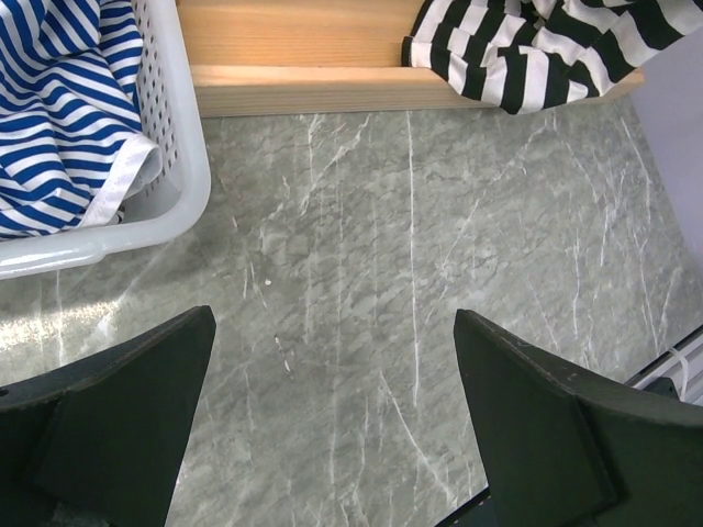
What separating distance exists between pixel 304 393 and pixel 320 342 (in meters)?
0.044

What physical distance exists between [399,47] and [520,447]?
0.440 m

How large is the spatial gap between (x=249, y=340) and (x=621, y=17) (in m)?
0.415

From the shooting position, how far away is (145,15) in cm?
25.7

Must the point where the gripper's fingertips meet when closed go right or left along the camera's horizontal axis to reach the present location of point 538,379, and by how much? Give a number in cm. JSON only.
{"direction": "right", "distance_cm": 4.3}

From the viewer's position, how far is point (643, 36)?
0.351 metres

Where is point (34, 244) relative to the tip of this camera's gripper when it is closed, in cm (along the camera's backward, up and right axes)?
(-5.5, 2.8, -14.6)

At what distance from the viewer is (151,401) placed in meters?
0.103

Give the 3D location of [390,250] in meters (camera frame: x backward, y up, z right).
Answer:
(-0.406, 0.015, 0.038)

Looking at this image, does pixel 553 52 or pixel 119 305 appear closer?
pixel 119 305

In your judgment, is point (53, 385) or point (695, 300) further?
point (695, 300)

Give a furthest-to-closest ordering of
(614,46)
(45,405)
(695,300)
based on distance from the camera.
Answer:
(695,300)
(614,46)
(45,405)

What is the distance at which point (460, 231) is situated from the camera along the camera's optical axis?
17.48 inches

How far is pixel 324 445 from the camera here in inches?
13.86

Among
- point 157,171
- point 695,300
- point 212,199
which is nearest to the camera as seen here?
point 157,171

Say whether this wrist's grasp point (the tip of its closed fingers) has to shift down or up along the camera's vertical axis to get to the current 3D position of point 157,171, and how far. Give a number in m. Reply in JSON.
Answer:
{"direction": "up", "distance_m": 0.077}

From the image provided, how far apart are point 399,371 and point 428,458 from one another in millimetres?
84

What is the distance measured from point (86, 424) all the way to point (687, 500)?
9.3 centimetres

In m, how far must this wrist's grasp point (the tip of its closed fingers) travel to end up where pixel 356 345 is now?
0.234

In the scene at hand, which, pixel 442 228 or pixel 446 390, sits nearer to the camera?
pixel 446 390

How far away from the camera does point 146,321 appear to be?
313 millimetres

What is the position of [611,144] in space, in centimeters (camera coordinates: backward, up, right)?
(-57.4, 16.5, 35.3)

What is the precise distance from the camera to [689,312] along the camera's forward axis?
0.586 meters

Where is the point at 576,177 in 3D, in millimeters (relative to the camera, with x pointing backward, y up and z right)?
(-533, 111, 282)

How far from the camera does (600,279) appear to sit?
0.521 m

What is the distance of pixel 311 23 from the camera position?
405mm

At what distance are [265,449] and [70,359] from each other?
0.154 metres
